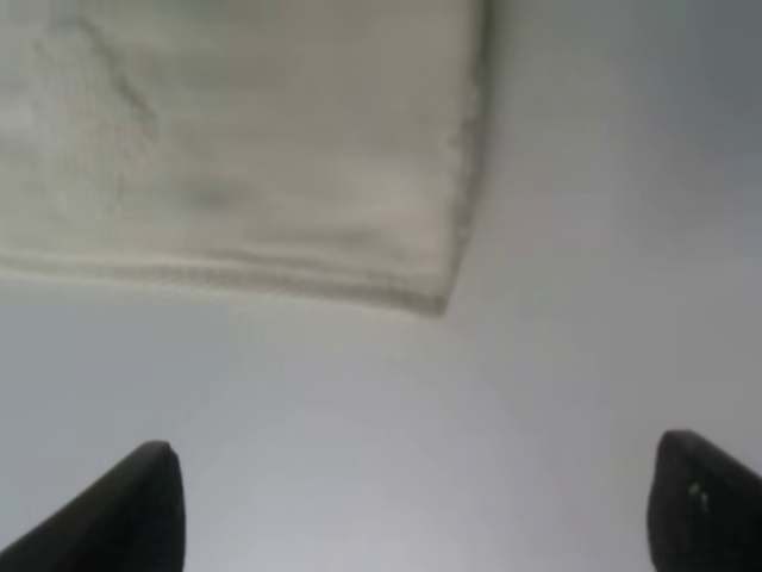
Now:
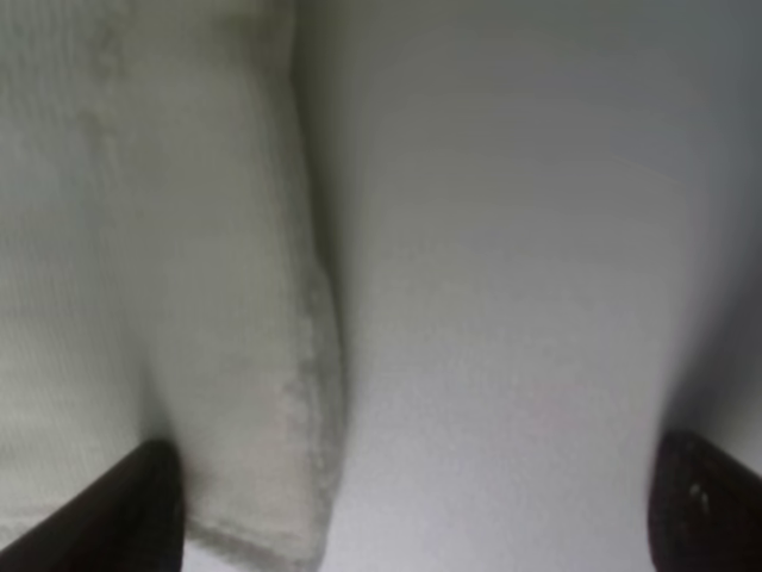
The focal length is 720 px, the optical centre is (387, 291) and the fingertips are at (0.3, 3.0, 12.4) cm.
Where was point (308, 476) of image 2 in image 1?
[454, 223]
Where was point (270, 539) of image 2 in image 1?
[417, 283]
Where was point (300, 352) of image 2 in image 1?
[465, 112]
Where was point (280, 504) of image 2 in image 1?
[430, 248]
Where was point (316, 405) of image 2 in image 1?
[469, 158]
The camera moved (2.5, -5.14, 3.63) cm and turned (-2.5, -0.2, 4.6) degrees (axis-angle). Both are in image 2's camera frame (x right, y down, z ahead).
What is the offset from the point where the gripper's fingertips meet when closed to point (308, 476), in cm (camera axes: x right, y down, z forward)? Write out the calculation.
Same point in image 1: (454, 223)
Lens distortion: small
Corrected for the turn = (454, 223) rotated by (2.5, 0.2, -4.6) degrees = (450, 186)
Shift in y = 186 - 476 = -290 px
Pixels from centre = 186 - 291 = -105 px
Depth = (focal length * move down - pixels from centre * move ahead) / shift = (720 * (-5.14) - (-105) * 3.63) / (-290) = (-3700.8 - (-381.15)) / (-290) = -3319.65 / (-290) = 11.4 cm
Right of the camera = (x - centre x) * depth / focal length = (308 - 387) * 11.4 / 720 = -1.3 cm
Down from the camera = (y - centre y) * depth / focal length = (476 - 291) * 11.4 / 720 = 2.9 cm
From the fingertips = (right, down, depth) - fingertips = (-1.3, 2.9, 11.4) - (0.3, 3.0, 12.4) = (-1.6, -0.1, -1.0) cm
Between the fingers? yes
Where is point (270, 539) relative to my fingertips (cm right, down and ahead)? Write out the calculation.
Same point in image 1: (417, 283)
Lens distortion: small
Corrected for the turn = (417, 283) rotated by (2.5, 0.2, -4.6) degrees = (418, 249)
Shift in y = 249 - 539 = -290 px
Pixels from centre = 249 - 291 = -42 px
Depth = (focal length * move down - pixels from centre * move ahead) / shift = (720 * (-5.14) - (-42) * 3.63) / (-290) = (-3700.8 - (-152.46)) / (-290) = -3548.34 / (-290) = 12.2 cm
Right of the camera = (x - centre x) * depth / focal length = (270 - 387) * 12.2 / 720 = -2.0 cm
Down from the camera = (y - centre y) * depth / focal length = (539 - 291) * 12.2 / 720 = 4.2 cm
From the fingertips = (right, down, depth) - fingertips = (-2.0, 4.2, 12.2) - (0.3, 3.0, 12.4) = (-2.3, 1.2, -0.2) cm
Between the fingers? maybe
